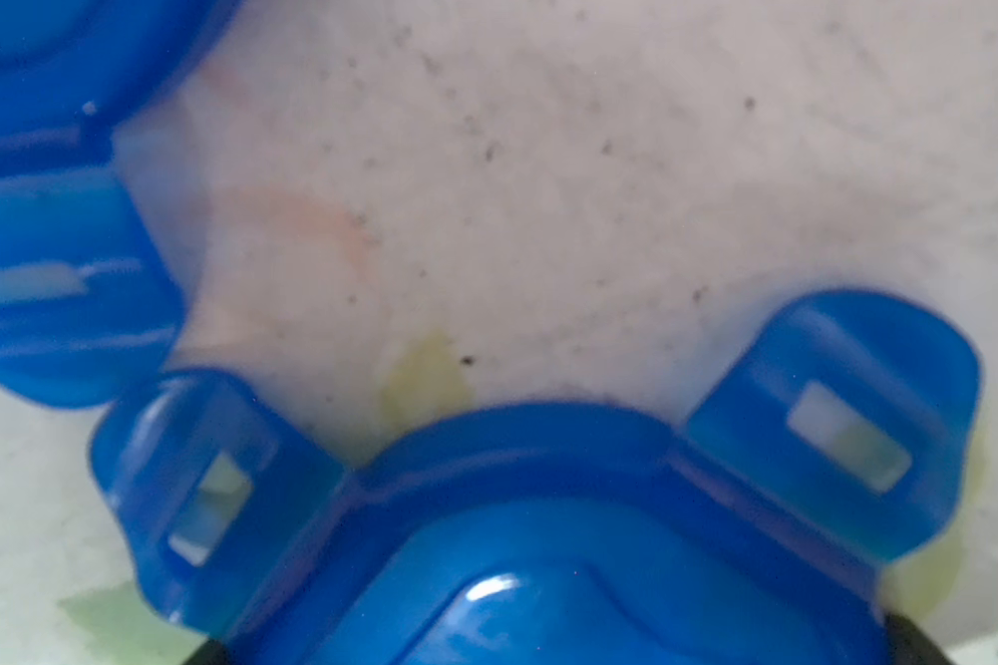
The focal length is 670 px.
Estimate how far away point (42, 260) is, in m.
0.066
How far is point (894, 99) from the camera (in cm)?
6.8
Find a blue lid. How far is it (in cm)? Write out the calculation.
Pixel: (551, 629)
Opposite edges: (136, 565), (876, 565)
Apparent size = 876 - 136 = 740 px
Physical size ≈ 9.0 cm
Distance = focal length × physical size / apparent size = 670 × 9.0 / 740 = 8.1 cm
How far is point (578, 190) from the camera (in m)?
0.072
